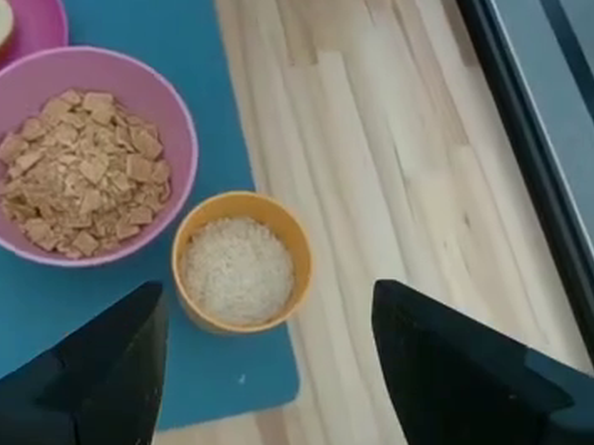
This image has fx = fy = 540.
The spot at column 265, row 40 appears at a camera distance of 474 mm.
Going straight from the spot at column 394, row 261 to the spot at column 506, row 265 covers 96 mm.
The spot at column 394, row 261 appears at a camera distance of 439 mm.
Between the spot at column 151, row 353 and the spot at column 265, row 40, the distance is 428 mm.
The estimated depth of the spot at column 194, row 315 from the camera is 299 mm.
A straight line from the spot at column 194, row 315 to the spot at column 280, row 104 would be 223 mm long.
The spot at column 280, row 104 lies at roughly 458 mm from the camera.
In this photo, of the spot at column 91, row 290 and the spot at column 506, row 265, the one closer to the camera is the spot at column 91, row 290.
